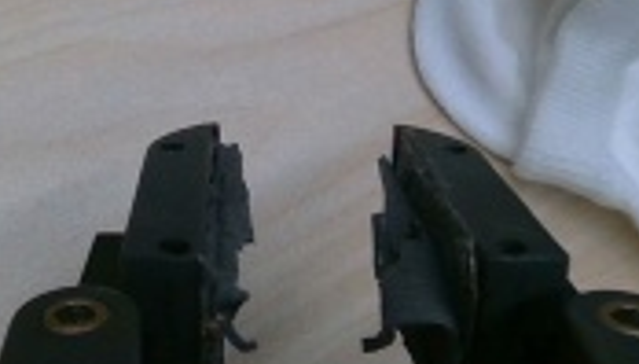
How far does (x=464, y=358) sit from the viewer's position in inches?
3.00

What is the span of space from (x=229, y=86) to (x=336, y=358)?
0.05 metres

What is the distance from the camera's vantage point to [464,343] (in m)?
0.08

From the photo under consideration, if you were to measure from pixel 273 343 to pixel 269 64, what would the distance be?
0.05 m

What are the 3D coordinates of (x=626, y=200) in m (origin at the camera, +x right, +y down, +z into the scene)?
(0.055, 0.003, 0.149)

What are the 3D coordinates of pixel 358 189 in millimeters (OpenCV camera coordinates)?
(6, 1, 143)

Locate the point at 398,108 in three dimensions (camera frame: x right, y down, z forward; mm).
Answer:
(15, -14, 153)

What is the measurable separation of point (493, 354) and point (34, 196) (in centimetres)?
8.3

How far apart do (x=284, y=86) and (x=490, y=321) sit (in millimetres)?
83

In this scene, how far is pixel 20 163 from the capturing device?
5.10 inches

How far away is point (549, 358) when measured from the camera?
0.07m

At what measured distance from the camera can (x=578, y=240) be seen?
15.0 cm

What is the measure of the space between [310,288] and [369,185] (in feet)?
0.07

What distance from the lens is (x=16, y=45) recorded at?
0.14 metres

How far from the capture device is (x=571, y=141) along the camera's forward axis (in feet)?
0.50

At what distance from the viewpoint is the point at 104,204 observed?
13.0 cm

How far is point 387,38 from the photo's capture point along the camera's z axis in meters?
0.16

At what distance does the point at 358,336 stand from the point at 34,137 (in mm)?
64
